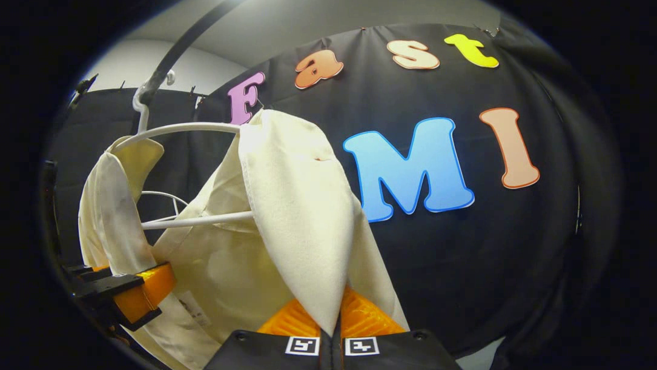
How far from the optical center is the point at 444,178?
462mm

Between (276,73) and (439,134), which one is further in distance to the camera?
(276,73)

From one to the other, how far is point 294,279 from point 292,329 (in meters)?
0.033

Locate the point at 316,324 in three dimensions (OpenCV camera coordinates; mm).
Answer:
(-7, 85, 79)

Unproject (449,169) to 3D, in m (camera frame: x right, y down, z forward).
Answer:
(0.331, -0.055, 0.457)

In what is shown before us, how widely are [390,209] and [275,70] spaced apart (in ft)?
2.857

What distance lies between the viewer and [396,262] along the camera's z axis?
0.501 m

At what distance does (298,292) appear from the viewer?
0.088 meters

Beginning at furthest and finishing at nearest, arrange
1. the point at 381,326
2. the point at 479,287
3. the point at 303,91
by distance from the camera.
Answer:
the point at 303,91, the point at 479,287, the point at 381,326

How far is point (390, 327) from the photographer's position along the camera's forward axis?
72 mm

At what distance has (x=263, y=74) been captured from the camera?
2.545ft

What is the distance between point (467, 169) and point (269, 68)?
96.8cm

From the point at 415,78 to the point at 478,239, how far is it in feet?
2.023

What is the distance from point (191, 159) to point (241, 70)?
76.03 inches

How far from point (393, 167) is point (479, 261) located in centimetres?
42.5

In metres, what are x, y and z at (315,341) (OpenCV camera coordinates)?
(-0.006, 0.077, 0.058)

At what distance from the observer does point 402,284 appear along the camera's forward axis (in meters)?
0.486

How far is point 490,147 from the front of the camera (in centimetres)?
40.8

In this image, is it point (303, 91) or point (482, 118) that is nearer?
point (482, 118)

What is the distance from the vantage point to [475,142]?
42.9cm

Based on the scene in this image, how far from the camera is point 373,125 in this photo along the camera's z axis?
1.857 feet

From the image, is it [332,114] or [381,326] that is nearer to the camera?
[381,326]

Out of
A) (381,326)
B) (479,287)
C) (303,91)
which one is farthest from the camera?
(303,91)
